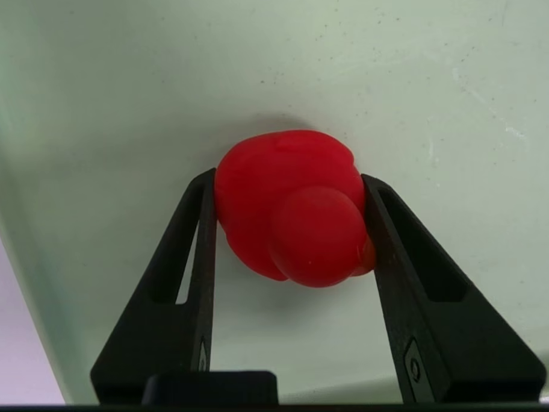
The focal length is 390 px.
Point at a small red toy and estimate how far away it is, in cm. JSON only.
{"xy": [293, 207], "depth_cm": 10.7}
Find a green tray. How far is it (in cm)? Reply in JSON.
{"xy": [413, 68], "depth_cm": 12.1}
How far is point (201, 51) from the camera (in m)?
0.12
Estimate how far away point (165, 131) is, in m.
0.13
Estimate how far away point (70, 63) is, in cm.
12.2
